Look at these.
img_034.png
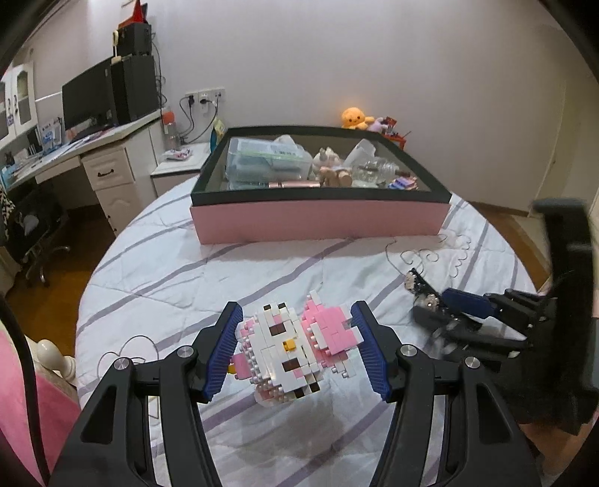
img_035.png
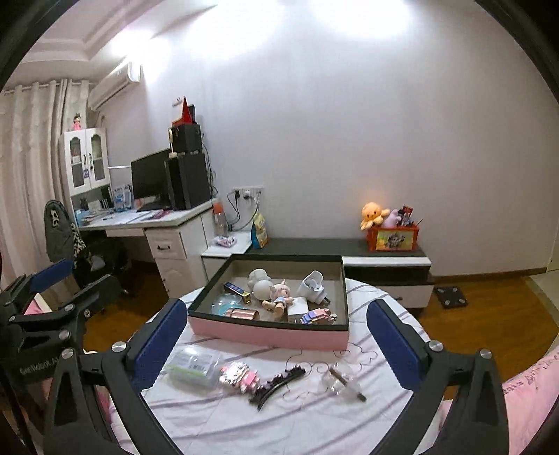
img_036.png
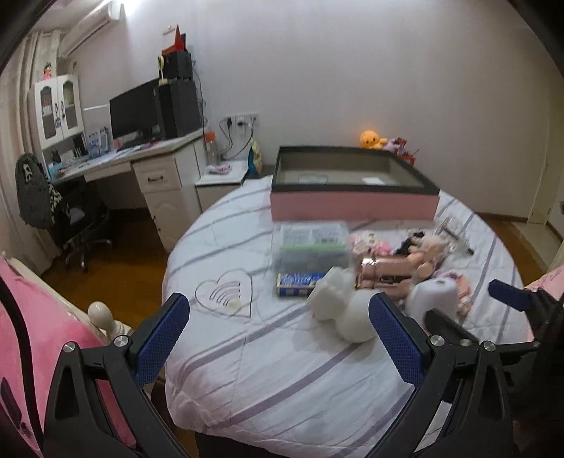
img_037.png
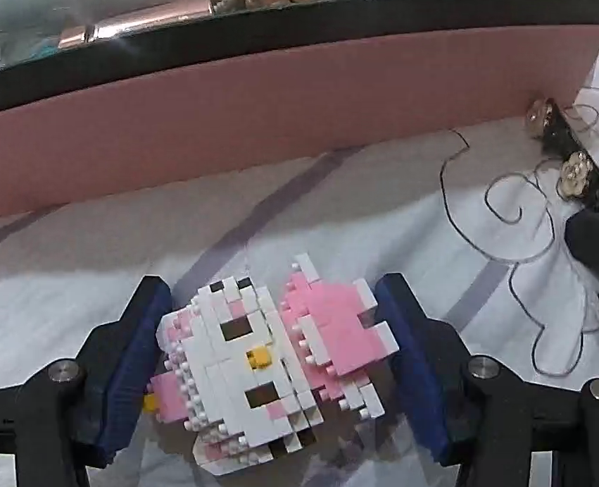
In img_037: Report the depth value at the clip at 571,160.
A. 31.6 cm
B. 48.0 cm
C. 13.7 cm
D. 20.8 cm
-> C
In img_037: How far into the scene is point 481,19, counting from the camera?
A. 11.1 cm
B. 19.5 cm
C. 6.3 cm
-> A
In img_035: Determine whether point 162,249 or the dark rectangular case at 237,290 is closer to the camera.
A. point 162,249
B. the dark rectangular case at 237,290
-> B
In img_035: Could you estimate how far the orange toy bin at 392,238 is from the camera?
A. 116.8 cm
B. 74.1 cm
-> A
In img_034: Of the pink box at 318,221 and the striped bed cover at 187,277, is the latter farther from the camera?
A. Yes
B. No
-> B
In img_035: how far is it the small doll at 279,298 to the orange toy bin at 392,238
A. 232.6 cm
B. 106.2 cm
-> B
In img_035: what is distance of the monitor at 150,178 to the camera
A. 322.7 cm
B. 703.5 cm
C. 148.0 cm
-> C
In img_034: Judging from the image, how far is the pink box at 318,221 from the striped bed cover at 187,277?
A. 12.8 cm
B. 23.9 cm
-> A
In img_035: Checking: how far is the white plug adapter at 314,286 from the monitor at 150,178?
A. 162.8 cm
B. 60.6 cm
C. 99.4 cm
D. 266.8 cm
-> A
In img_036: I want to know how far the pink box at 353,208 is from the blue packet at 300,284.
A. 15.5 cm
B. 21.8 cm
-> A
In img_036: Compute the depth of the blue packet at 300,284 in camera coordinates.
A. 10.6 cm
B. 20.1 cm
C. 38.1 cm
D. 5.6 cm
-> B
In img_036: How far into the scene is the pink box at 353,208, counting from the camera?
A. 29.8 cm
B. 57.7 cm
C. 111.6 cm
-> A
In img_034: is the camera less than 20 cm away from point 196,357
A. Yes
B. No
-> A
